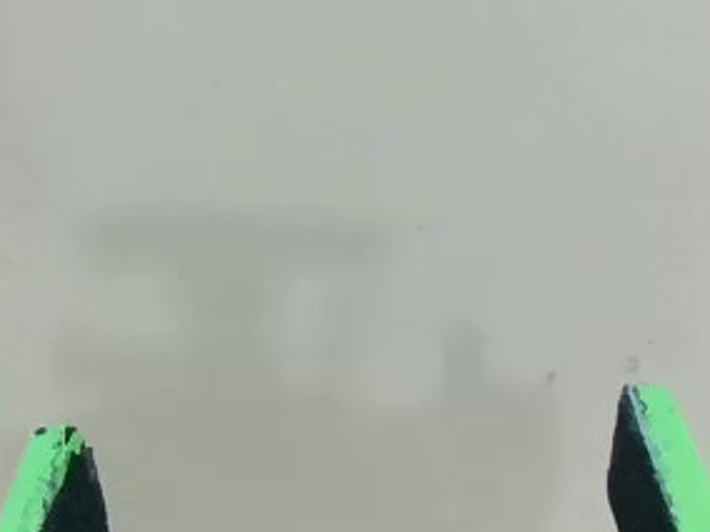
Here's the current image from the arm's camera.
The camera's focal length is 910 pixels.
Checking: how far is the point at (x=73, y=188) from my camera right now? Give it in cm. 24.8cm
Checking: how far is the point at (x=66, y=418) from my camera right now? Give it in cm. 24.6cm
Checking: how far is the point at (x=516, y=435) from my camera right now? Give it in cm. 26.9cm
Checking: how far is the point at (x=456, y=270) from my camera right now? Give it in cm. 26.7cm
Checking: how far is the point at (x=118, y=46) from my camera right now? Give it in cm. 25.1cm
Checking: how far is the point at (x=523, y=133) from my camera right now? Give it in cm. 27.3cm
